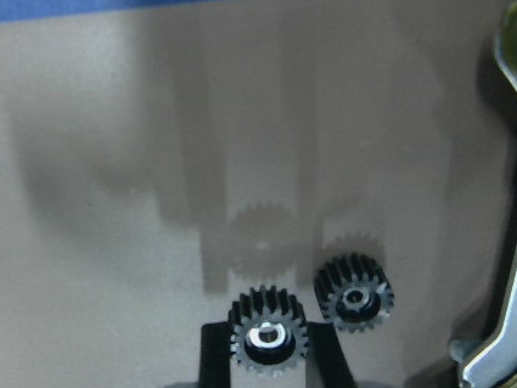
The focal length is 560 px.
> Give the up/down error between the gripper's forward axis and the small black gear at [354, 291], measured in the wrist camera view.
Up by 17 millimeters.
> quick check: the small black gear at [354, 291] left or right of the tool tip
1. right
2. left
1. right
> Camera distance of the small black gear at [354, 291]?
1. 35 millimeters
2. 16 millimeters
3. 77 millimeters
4. 166 millimeters
4. 166 millimeters
